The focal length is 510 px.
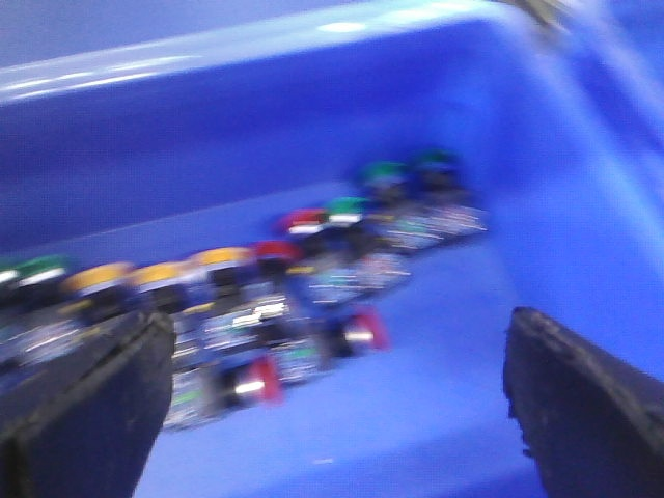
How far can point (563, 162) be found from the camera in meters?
0.31

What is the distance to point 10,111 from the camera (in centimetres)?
28.3

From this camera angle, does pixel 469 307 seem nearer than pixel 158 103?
No

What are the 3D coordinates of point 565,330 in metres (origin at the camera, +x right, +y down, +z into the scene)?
(0.039, 0.018, 0.087)

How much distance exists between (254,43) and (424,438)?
0.29 metres

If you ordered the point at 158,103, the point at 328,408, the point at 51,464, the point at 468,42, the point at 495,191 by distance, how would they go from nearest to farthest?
the point at 51,464 → the point at 158,103 → the point at 468,42 → the point at 328,408 → the point at 495,191

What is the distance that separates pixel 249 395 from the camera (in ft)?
1.13

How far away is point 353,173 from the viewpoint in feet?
1.43

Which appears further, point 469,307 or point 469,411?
point 469,307

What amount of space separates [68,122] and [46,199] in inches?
3.13

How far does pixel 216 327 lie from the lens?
1.180 ft

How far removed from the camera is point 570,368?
8.0 cm

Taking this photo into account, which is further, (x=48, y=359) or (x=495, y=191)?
(x=495, y=191)

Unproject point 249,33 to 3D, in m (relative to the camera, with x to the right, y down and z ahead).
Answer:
(-0.050, -0.116, 0.309)

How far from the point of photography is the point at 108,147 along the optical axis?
328 mm

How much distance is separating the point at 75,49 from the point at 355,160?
1.029ft

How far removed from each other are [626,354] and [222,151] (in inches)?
11.35

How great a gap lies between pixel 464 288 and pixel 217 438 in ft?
0.71

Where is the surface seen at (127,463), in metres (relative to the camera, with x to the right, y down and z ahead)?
(-0.035, 0.040, 0.087)

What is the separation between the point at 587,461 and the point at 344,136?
1.075ft

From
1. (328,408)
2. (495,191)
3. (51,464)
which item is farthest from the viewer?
(495,191)

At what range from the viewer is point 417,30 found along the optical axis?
319 mm

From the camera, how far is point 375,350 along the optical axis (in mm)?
366
